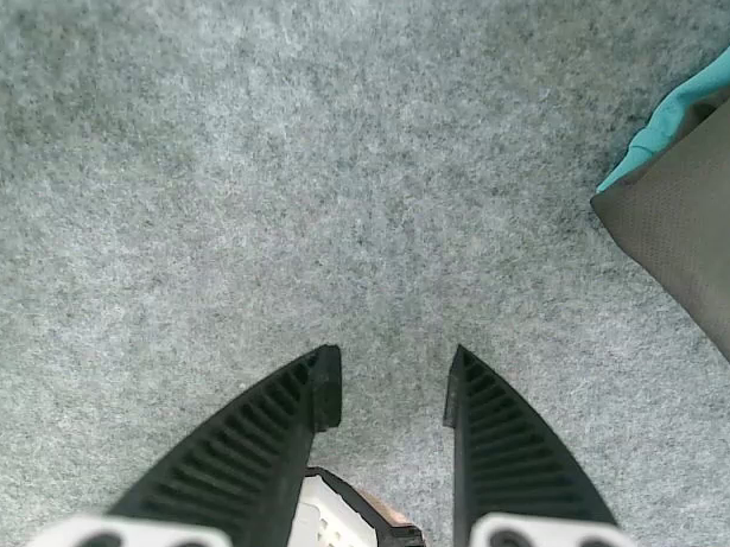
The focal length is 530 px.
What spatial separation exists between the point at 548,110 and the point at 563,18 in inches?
1.18

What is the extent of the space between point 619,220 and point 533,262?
4.3 centimetres

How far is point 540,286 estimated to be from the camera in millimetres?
220

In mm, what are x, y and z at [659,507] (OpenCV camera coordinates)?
(148, 117, 265)

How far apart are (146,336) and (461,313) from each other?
136 mm

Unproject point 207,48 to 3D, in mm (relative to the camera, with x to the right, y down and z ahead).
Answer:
(-55, -78, 188)

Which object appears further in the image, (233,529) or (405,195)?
(405,195)

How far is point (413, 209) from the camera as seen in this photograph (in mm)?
208

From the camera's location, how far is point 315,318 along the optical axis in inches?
8.99

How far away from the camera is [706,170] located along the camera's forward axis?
0.520ft

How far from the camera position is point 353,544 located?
26.0cm

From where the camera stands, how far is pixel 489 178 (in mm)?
202

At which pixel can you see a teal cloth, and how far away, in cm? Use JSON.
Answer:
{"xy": [665, 120], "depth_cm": 18.8}

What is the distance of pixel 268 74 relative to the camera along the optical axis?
19.1 cm

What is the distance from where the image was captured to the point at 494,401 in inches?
4.29

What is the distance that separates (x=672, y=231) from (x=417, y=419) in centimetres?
13.5

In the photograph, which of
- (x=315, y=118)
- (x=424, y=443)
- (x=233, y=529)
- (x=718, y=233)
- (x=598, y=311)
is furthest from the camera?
(x=424, y=443)

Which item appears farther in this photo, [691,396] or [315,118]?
[691,396]
